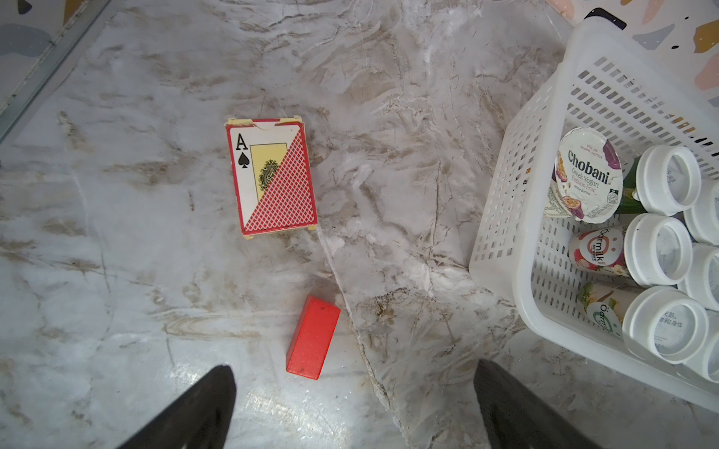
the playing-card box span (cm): 9
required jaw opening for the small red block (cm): 3
